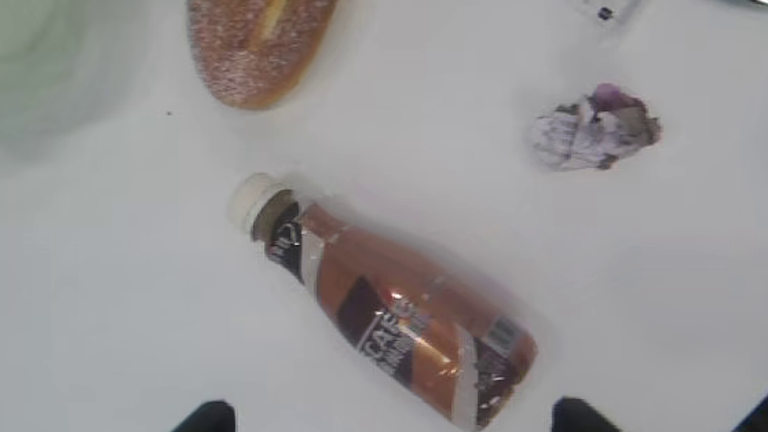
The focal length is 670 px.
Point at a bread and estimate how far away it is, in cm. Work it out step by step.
Pixel: (259, 17)
Edges: (189, 35), (322, 35)
Apparent size = 322 − 189 = 133 px
True size ≈ 6.3 cm
Distance from the camera = focal length × true size ÷ apparent size = 670 × 6.3 ÷ 133 = 31.7 cm
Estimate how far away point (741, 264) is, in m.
0.329
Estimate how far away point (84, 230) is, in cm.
41.1
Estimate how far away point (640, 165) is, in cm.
33.4
